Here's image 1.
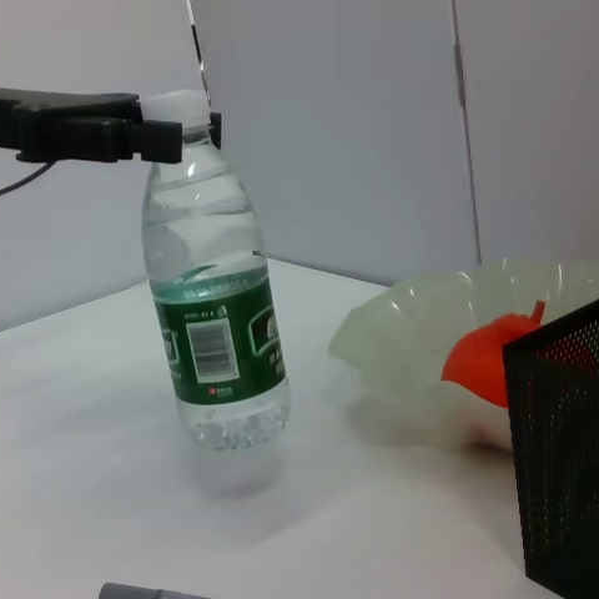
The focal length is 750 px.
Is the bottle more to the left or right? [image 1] left
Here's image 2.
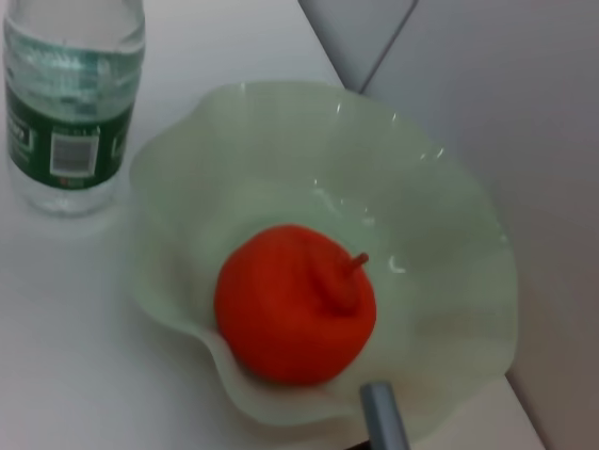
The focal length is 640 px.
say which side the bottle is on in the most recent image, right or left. left
